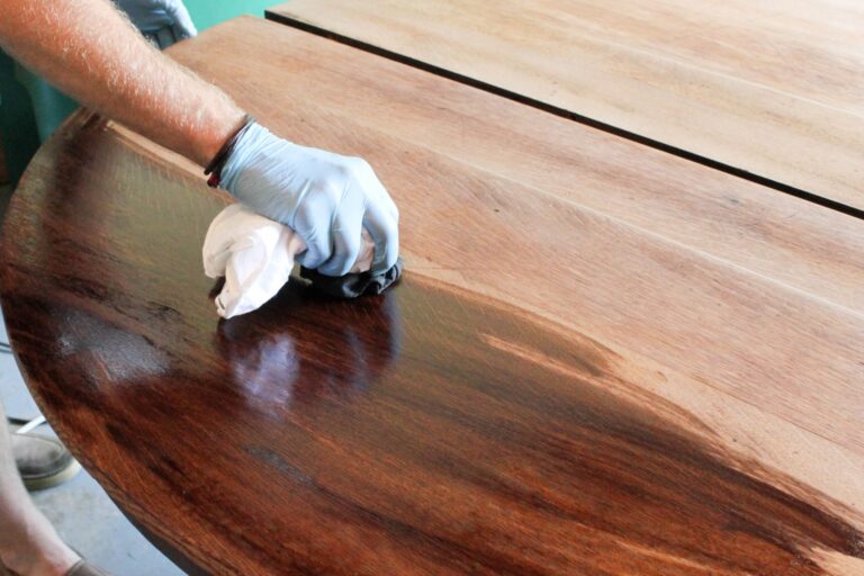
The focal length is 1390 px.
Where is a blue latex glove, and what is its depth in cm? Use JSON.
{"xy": [315, 200], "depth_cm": 106.3}
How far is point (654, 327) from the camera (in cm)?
108.3
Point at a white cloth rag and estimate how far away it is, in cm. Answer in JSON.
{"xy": [257, 258], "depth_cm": 104.8}
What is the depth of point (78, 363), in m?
1.01
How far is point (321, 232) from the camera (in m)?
1.06
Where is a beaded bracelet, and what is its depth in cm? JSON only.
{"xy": [225, 154], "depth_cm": 111.9}
